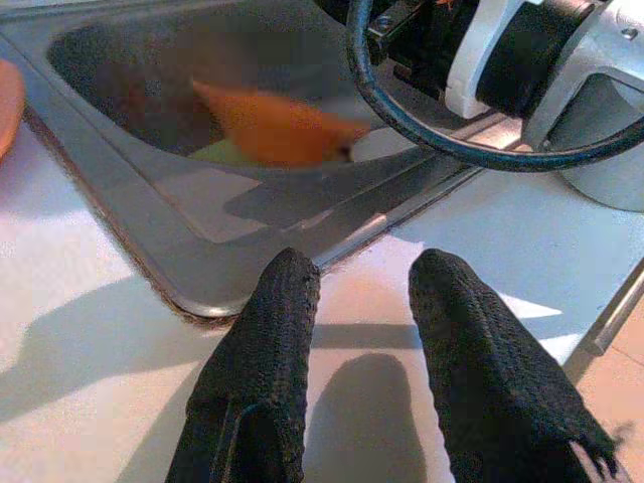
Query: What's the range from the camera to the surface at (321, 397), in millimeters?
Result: 107 mm
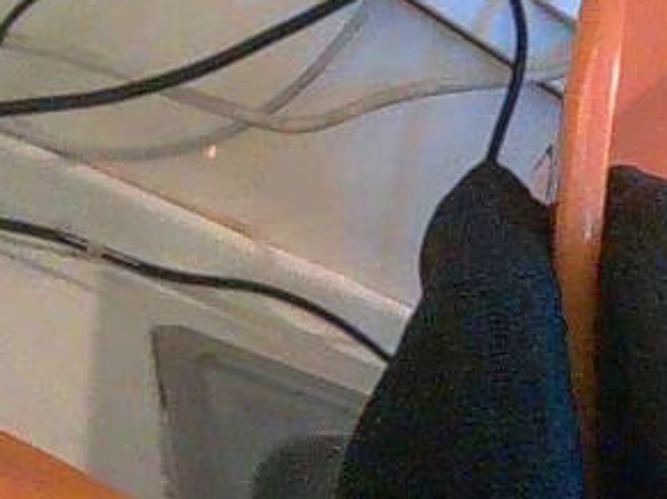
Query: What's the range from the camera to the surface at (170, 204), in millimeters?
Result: 522 mm
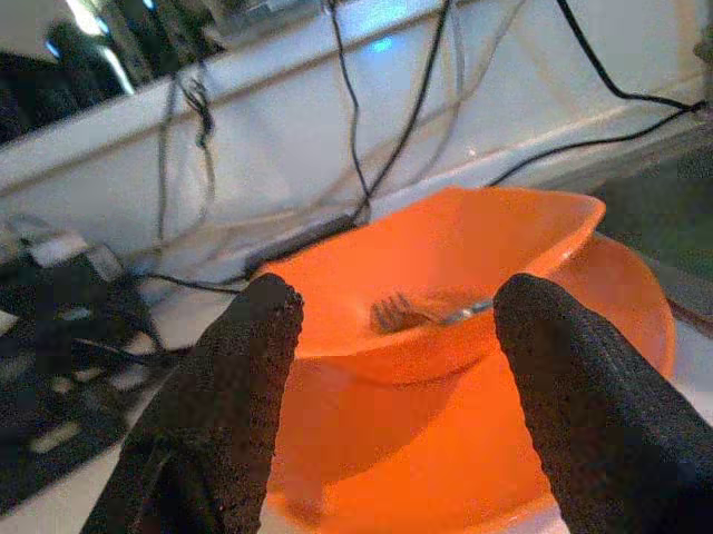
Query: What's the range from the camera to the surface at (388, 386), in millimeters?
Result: 238 mm
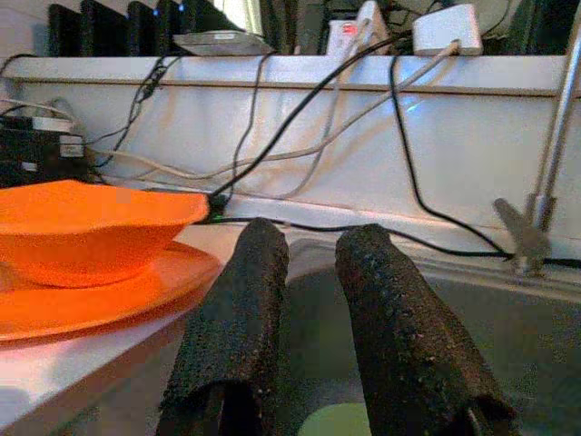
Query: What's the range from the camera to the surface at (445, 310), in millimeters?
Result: 68 mm
